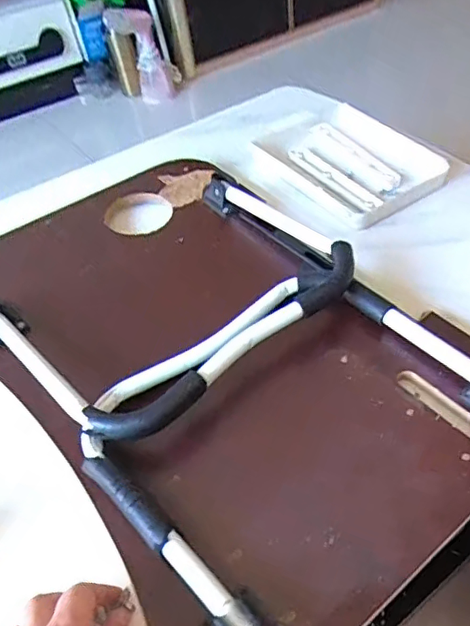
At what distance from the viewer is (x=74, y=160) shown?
192.8 centimetres

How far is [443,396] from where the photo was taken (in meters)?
0.456

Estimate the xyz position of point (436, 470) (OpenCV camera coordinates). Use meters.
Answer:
(0.166, 0.129, 0.398)

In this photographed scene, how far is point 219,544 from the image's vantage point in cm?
38.2

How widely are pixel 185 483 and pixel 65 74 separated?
2.057m

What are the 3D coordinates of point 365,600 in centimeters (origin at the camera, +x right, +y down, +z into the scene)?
(9.1, 20.3, 33.2)

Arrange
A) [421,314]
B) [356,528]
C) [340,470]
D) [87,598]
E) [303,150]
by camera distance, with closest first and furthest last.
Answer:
[87,598], [356,528], [340,470], [421,314], [303,150]

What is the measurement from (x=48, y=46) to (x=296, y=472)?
2.080 m

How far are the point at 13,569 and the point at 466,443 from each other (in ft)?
1.261

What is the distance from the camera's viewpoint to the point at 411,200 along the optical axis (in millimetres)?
684

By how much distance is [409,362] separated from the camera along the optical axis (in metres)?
0.496

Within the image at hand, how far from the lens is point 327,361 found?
1.647ft

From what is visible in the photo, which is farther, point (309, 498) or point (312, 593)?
point (309, 498)

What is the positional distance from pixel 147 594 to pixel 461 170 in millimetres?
662

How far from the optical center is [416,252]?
60.8 centimetres

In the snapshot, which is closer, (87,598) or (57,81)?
(87,598)

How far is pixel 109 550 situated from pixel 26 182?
67.85 inches

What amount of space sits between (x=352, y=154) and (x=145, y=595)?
634 millimetres

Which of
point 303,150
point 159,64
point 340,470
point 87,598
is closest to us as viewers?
point 87,598

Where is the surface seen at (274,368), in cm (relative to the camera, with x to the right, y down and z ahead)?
(3.8, 5.4, 50.4)

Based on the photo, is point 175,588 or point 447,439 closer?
point 175,588

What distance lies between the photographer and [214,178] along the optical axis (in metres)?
0.699

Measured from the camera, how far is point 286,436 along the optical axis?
1.474ft
